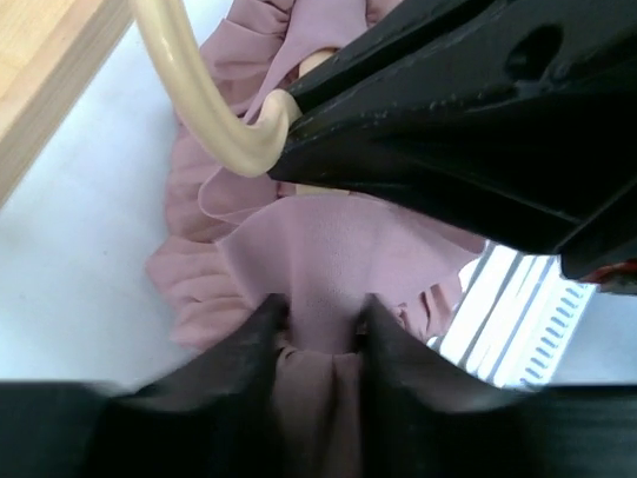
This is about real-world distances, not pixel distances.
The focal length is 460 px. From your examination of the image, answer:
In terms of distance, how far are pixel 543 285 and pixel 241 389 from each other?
431mm

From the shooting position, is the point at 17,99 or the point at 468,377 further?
the point at 17,99

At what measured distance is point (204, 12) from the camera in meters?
0.41

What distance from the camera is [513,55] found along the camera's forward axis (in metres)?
0.07

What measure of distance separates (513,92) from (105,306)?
357mm

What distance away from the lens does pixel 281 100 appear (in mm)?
112

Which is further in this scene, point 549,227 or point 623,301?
point 623,301

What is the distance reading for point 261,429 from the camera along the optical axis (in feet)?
0.30

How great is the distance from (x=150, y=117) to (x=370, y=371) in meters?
0.35

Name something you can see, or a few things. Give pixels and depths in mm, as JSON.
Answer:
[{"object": "skirt", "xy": [300, 247], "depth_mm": 125}]

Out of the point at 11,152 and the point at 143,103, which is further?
the point at 143,103

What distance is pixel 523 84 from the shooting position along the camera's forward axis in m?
0.07

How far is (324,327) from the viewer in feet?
0.41

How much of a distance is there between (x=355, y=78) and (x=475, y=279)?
35.6 centimetres

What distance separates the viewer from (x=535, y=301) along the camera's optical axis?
0.43m

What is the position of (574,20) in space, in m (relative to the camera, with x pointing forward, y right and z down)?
(0.066, 0.037, -0.032)

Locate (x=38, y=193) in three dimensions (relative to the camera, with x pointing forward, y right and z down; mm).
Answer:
(364, -222, -36)

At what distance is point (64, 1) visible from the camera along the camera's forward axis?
38.4cm
